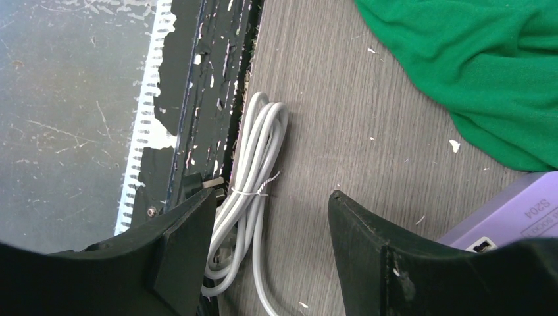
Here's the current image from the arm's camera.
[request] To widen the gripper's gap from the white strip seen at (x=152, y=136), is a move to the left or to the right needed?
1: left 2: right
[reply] 2
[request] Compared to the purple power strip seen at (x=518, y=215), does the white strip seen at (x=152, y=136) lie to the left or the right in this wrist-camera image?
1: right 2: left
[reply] 2
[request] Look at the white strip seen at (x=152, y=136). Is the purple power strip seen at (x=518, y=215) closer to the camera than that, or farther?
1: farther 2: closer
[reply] 2
